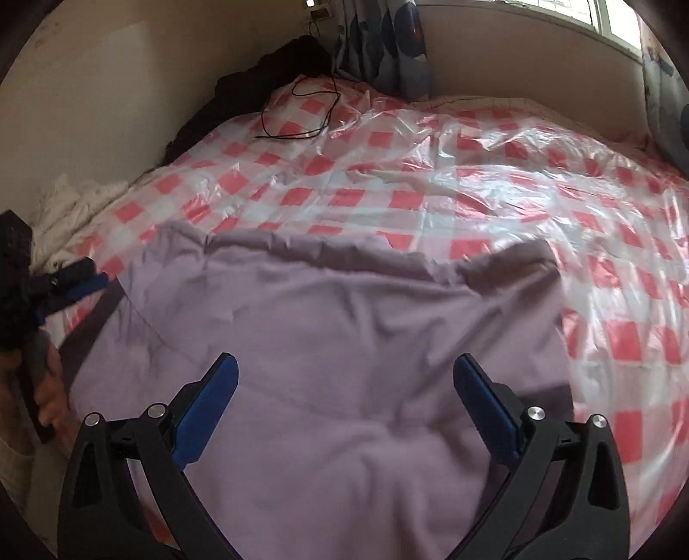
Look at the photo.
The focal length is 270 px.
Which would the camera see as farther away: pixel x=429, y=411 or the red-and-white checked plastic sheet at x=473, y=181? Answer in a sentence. In this photo, of pixel x=429, y=411 and the red-and-white checked plastic sheet at x=473, y=181, the more distant one is the red-and-white checked plastic sheet at x=473, y=181.
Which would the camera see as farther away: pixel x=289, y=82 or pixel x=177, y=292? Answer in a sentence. In this photo, of pixel x=289, y=82 and pixel x=177, y=292, the more distant one is pixel x=289, y=82.
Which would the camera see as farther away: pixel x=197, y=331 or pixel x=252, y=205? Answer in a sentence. In this photo, of pixel x=197, y=331 and pixel x=252, y=205, the more distant one is pixel x=252, y=205.
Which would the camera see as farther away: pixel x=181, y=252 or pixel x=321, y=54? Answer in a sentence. In this photo, of pixel x=181, y=252 and pixel x=321, y=54, the more distant one is pixel x=321, y=54.
